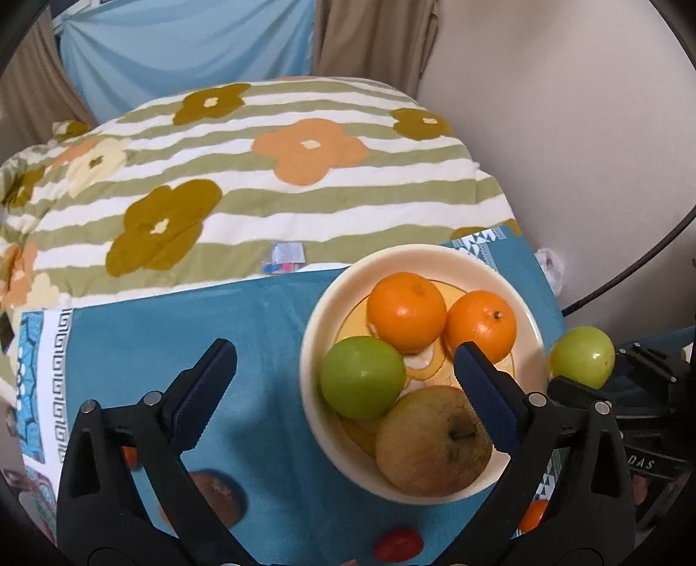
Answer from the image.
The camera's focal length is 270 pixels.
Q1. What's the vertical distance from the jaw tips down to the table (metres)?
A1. about 0.069 m

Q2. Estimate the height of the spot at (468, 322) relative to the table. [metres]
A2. about 0.043 m

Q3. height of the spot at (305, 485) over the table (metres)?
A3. about 0.000 m

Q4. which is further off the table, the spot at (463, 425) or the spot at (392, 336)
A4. the spot at (463, 425)

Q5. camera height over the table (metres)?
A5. about 0.197 m

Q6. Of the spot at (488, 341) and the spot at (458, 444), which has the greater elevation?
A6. the spot at (458, 444)

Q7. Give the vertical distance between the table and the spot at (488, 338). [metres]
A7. about 0.045 m

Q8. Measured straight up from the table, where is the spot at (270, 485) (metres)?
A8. about 0.000 m

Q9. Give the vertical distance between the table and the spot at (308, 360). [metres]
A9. about 0.033 m

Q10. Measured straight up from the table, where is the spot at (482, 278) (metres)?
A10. about 0.022 m

